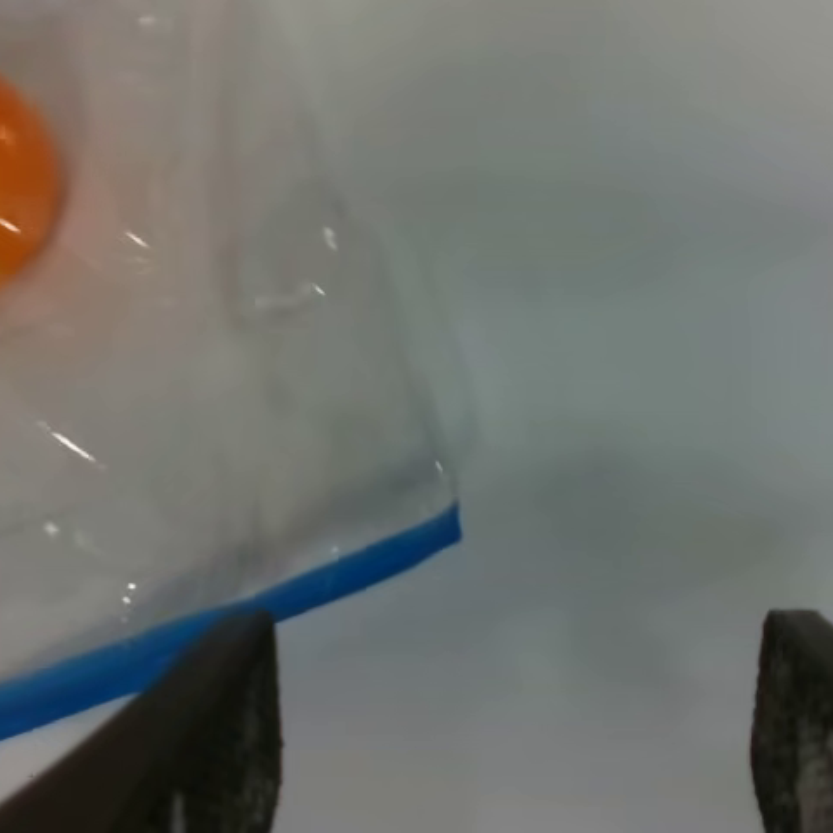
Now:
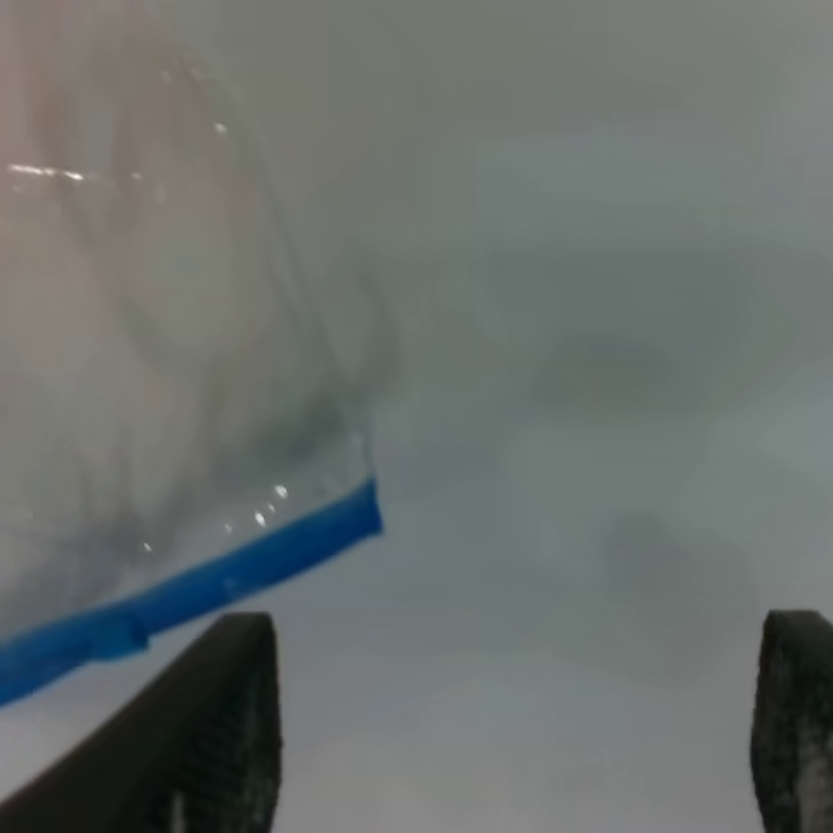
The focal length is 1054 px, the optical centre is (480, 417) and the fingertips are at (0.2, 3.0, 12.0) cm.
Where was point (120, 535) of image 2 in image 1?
[245, 554]
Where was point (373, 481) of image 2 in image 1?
[457, 505]
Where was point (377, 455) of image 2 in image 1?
[460, 489]
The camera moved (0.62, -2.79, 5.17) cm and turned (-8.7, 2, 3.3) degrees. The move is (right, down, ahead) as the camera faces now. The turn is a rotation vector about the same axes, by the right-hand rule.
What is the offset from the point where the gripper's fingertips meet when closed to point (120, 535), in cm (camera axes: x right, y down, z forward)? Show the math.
In image 1: (245, 554)
Lens distortion: small
Corrected for the turn = (245, 554) rotated by (8.7, -2, -3.3) degrees = (212, 408)
Parallax in y = 408 - 535 = -127 px
Pixels from centre = 408 - 417 = -9 px
Depth = (focal length * move down - pixels from centre * move ahead) / parallax = (1054 * (-2.79) - (-9) * 5.17) / (-127) = (-2940.66 - (-46.53)) / (-127) = -2894.13 / (-127) = 22.8 cm
Right of the camera = (x - centre x) * depth / focal length = (120 - 480) * 22.8 / 1054 = -7.8 cm
Down from the camera = (y - centre y) * depth / focal length = (535 - 417) * 22.8 / 1054 = 2.6 cm
Offset = (right, down, depth) - fingertips = (-7.8, 2.6, 22.8) - (0.2, 3.0, 12.0) = (-8.0, -0.4, 10.8) cm
Between the fingers? no
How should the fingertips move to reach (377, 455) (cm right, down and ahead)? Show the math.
In image 1: (460, 489)
Lens distortion: small
Corrected for the turn = (460, 489) rotated by (8.7, -2, -3.3) degrees = (423, 331)
Parallax in y = 331 - 455 = -124 px
Pixels from centre = 331 - 417 = -86 px
Depth = (focal length * move down - pixels from centre * move ahead) / parallax = (1054 * (-2.79) - (-86) * 5.17) / (-124) = (-2940.66 - (-444.62)) / (-124) = -2496.04 / (-124) = 20.1 cm
Right of the camera = (x - centre x) * depth / focal length = (377 - 480) * 20.1 / 1054 = -2.0 cm
Down from the camera = (y - centre y) * depth / focal length = (455 - 417) * 20.1 / 1054 = 0.7 cm
Offset = (right, down, depth) - fingertips = (-2.0, 0.7, 20.1) - (0.2, 3.0, 12.0) = (-2.2, -2.3, 8.1) cm
Between the fingers? no
